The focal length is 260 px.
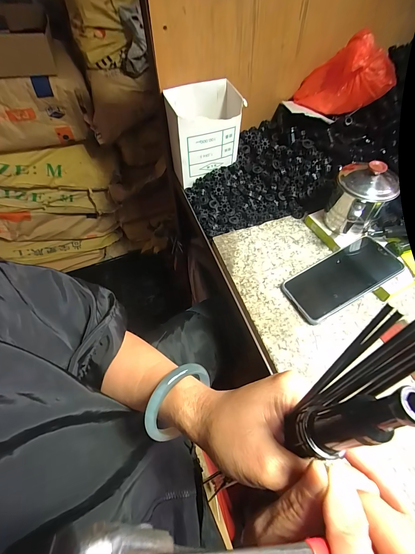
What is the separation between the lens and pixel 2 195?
0.956 metres

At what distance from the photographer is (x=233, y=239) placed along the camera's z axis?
1.455ft

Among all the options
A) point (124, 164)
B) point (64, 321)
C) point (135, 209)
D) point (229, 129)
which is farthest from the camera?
point (135, 209)

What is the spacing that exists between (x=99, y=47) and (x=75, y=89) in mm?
144

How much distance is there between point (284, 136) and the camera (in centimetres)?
52.3

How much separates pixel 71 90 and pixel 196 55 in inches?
19.29

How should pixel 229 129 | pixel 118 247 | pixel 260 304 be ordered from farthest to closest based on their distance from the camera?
1. pixel 118 247
2. pixel 229 129
3. pixel 260 304

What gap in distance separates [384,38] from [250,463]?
726 mm

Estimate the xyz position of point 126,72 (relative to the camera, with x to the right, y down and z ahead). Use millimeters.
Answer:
(-247, -620, 787)

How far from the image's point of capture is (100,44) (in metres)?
0.732

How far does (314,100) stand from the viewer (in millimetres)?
485

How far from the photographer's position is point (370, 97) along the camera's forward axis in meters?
0.469

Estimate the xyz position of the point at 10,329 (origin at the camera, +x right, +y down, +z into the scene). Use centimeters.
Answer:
(-15.7, 4.2, 20.7)

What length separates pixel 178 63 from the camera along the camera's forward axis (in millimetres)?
432

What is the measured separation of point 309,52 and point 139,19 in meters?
0.466

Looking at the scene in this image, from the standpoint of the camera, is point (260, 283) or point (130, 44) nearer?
point (260, 283)

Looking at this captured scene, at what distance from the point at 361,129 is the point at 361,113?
0.187 ft

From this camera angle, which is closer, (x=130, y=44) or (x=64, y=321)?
(x=64, y=321)

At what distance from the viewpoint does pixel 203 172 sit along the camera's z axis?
1.670 feet

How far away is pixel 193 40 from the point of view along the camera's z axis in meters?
0.401

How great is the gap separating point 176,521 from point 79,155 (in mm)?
1013

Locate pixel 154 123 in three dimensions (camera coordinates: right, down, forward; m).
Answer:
(-0.173, -0.501, 0.850)

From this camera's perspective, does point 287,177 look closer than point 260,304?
No
